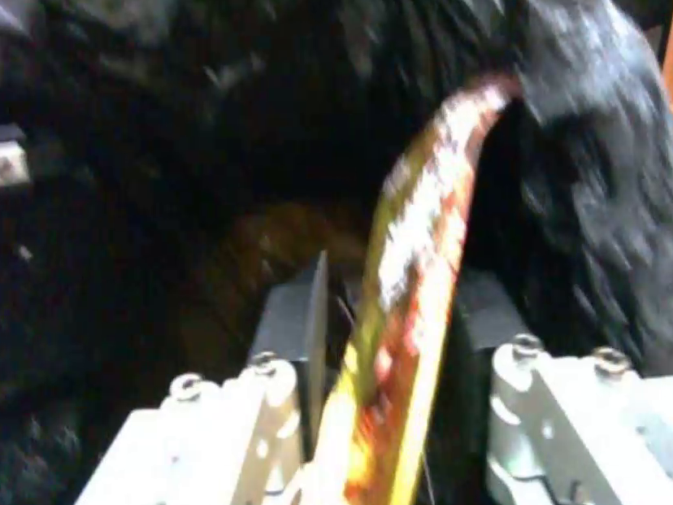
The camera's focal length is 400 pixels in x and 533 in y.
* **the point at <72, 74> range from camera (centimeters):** 17.0
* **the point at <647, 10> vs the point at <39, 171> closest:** point at <39, 171>
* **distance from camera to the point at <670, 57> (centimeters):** 89.7
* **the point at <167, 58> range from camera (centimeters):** 17.0
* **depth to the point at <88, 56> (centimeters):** 16.7
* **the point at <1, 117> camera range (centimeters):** 16.0
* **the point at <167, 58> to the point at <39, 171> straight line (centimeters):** 6.6
